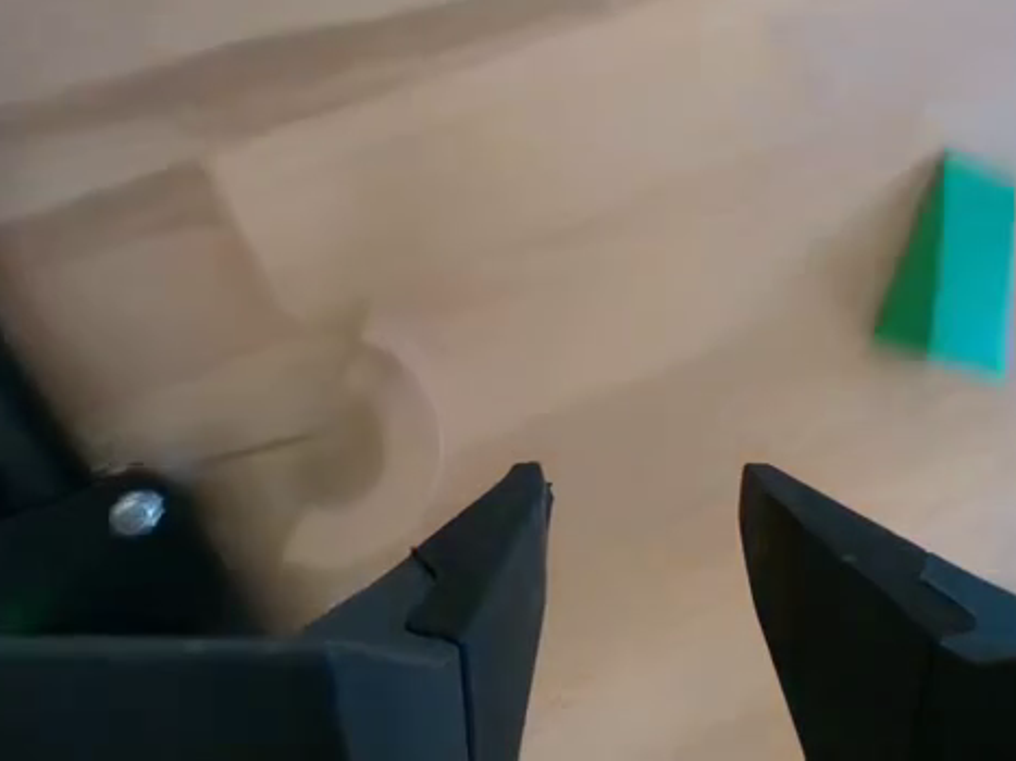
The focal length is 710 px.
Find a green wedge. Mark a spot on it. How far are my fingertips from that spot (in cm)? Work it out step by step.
Where the fingertips would meet: pixel (633, 501), depth ≈ 11.0 cm
Green wedge: pixel (951, 266), depth ≈ 20.9 cm
Forward = object depth - fingertip depth = 20.9 - 11.0 = 9.9 cm
Right of the fingertips ≈ 10.5 cm
Down from the fingertips ≈ -5.2 cm
Total distance = sqrt(forward^2 + right^2 + down^2) = sqrt(9.9^2 + 10.5^2 + (-5.2)^2) = 15.3 cm
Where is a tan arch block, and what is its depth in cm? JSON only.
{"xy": [312, 422], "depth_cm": 18.7}
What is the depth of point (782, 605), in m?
0.089
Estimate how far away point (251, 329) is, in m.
0.177
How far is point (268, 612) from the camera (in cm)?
20.0
